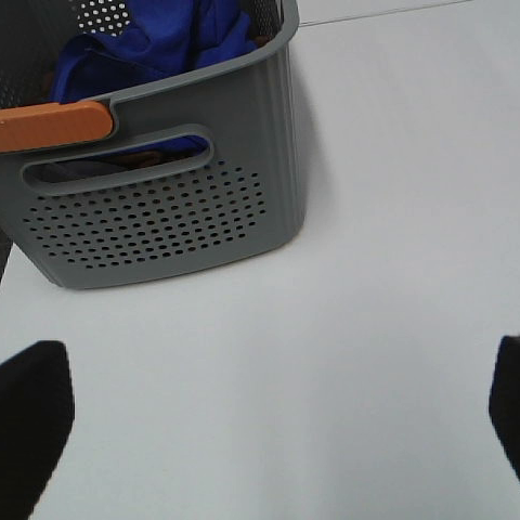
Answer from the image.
> What lateral offset separates the orange handle located at (25, 127) from the gripper's fingertips? I need it in cm.
Left 14.1 cm
> In the gripper's camera frame: up or down to point at the orange handle located at (25, 127)?
Up
> How far forward is the orange handle located at (25, 127), measured from the fingertips along where the gripper points? I need it in cm.
20.6 cm
